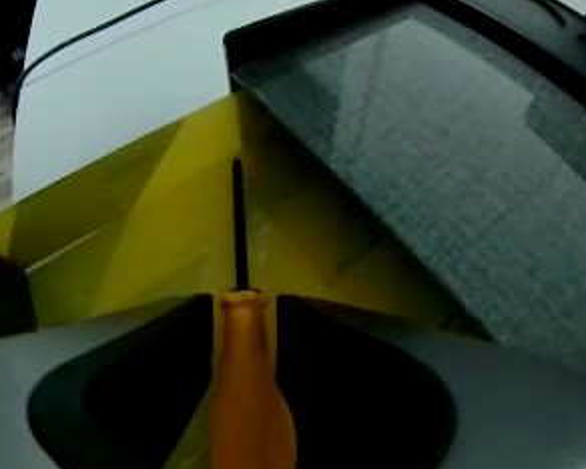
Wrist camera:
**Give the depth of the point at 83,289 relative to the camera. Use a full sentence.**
Looking through the camera, the point at 83,289 is about 13.6 cm away.

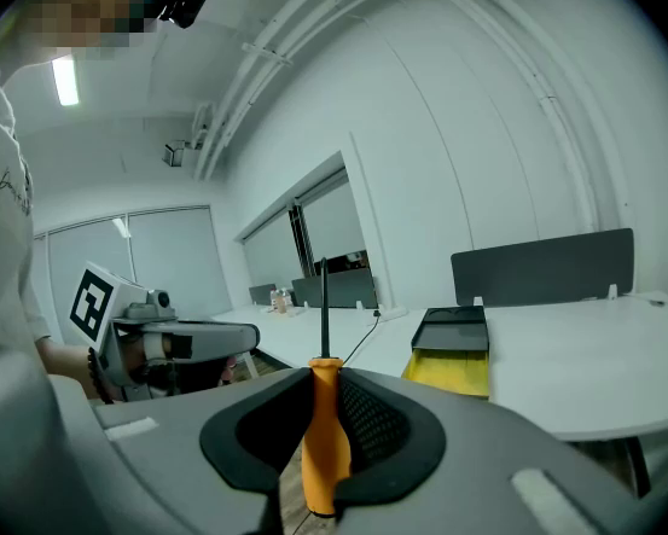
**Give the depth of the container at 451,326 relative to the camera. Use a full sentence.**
Looking through the camera, the container at 451,326 is about 49.3 cm away.

